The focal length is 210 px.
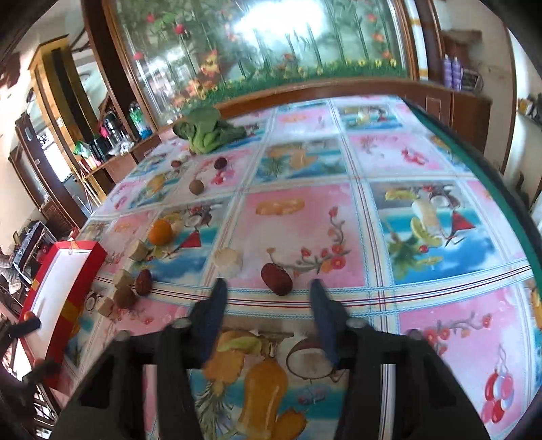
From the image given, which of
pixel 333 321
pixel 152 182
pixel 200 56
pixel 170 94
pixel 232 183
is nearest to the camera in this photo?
pixel 333 321

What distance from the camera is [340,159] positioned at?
0.257m

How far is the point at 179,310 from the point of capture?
0.529 ft

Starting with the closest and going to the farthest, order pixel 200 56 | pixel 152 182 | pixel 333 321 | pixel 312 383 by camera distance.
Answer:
pixel 333 321 < pixel 312 383 < pixel 152 182 < pixel 200 56

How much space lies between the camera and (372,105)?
367mm

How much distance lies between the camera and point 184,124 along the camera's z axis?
1.264ft

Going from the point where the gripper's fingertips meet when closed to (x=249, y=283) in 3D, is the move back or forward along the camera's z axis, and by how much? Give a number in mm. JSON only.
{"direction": "forward", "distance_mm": 35}

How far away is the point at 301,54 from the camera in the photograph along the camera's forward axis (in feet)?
2.869

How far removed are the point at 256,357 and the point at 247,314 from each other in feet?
0.113

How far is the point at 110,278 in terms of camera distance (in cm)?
21.8

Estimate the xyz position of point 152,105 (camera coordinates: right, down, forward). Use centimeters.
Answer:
(-82.9, -88.3, 113.0)

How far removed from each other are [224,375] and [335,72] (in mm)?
1335

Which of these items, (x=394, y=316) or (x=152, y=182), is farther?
(x=152, y=182)

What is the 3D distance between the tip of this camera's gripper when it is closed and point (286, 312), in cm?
2.7

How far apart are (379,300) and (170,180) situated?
390 mm

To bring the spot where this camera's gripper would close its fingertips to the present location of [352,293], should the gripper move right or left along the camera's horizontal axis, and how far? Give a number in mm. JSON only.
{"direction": "right", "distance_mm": 58}

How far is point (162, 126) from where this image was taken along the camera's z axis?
1.242 m

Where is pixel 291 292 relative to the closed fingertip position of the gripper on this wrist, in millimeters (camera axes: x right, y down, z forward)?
(15, 10, 20)

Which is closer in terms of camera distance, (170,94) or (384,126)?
(384,126)

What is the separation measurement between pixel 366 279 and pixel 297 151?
0.753 ft

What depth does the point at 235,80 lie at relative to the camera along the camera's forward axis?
1033 mm

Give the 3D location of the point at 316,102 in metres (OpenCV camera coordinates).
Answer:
(0.117, -0.314, 0.438)

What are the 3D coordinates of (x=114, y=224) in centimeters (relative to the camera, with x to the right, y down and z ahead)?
(-29.9, -0.9, 32.6)

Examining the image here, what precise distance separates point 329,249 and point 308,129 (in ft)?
0.937

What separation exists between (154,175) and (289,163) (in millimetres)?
339

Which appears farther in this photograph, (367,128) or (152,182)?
(152,182)

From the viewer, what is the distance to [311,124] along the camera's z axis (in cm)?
37.6
